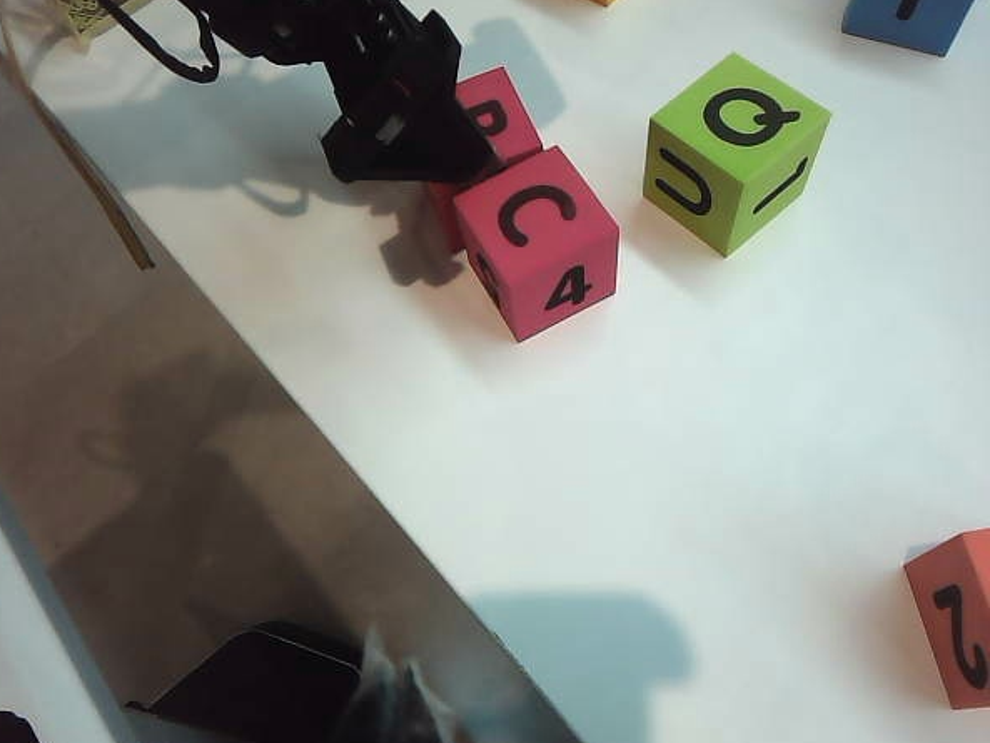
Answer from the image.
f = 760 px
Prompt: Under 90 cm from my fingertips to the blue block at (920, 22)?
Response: Yep

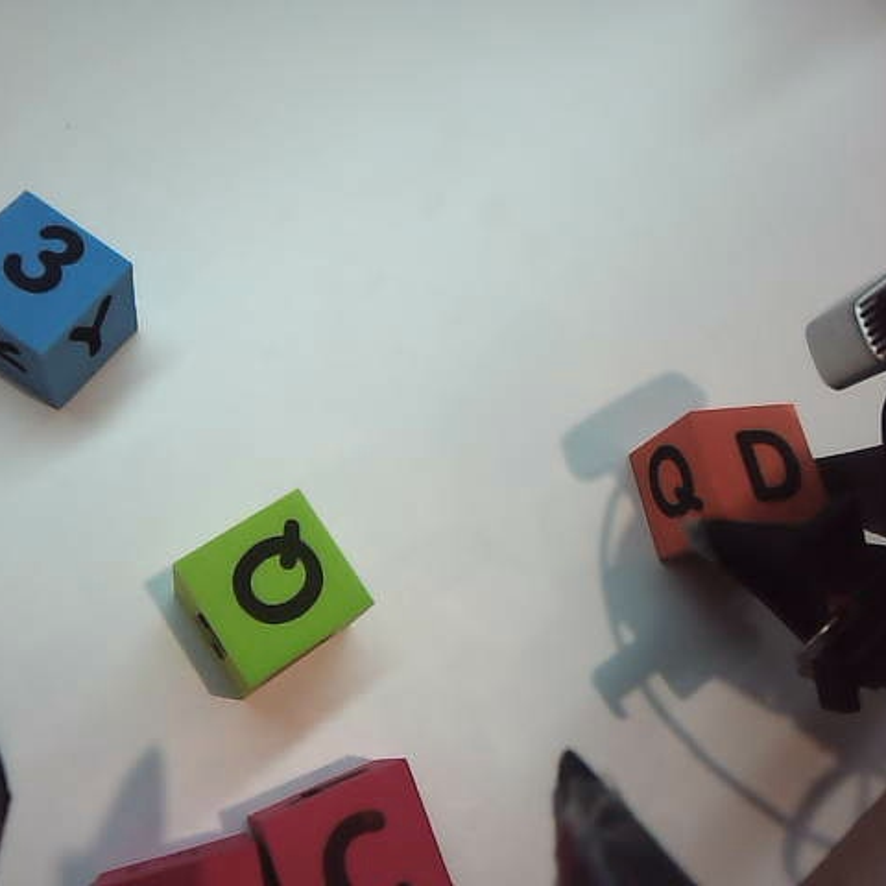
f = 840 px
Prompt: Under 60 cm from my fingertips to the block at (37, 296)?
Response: Yep

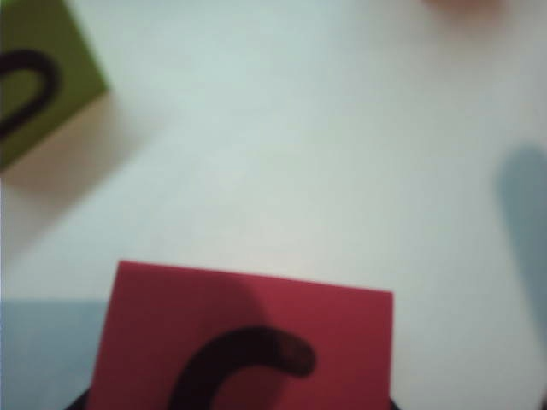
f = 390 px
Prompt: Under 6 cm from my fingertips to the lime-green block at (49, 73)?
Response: Nope

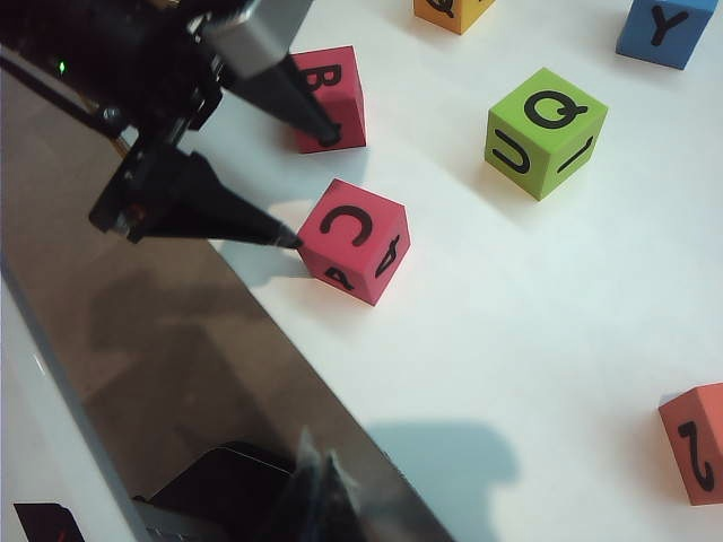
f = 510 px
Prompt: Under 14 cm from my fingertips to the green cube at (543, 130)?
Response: Nope

